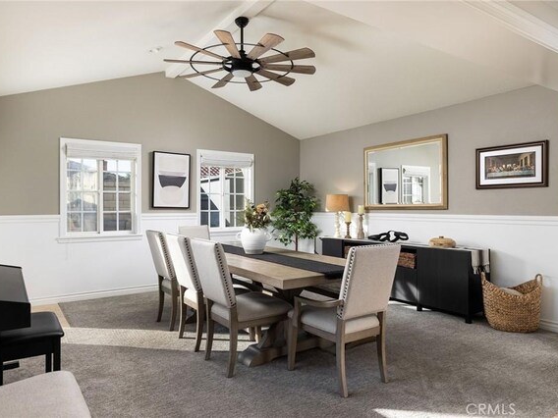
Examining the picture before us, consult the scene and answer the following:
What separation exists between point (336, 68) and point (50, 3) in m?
2.97

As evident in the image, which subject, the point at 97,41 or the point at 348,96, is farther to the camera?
the point at 348,96

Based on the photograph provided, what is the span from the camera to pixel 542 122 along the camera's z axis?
4.07 metres

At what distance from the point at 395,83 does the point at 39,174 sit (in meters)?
4.33

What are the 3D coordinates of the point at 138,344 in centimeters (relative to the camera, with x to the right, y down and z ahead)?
(-120, 116, 348)

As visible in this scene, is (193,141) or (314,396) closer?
(314,396)

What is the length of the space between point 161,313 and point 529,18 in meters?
3.85

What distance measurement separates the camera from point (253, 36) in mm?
4444

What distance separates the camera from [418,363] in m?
3.11

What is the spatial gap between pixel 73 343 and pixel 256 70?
9.37ft

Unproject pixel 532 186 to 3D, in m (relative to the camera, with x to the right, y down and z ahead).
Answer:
(2.52, -0.22, 4.15)

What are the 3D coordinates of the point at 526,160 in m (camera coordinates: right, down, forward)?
(2.48, -0.49, 4.19)

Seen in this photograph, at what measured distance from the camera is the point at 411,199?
531 cm

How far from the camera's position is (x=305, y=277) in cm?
278

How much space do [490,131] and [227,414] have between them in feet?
12.8

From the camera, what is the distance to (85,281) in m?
5.19

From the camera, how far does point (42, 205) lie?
492 centimetres

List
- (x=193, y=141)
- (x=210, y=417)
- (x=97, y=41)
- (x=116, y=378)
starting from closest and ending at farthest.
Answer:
(x=210, y=417), (x=116, y=378), (x=97, y=41), (x=193, y=141)

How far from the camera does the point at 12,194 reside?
15.5 feet

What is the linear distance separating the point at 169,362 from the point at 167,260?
3.46ft

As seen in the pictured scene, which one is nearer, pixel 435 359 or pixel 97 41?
pixel 435 359

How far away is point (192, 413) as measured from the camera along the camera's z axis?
7.70 feet

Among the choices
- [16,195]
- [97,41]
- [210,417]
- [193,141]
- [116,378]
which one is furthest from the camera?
[193,141]
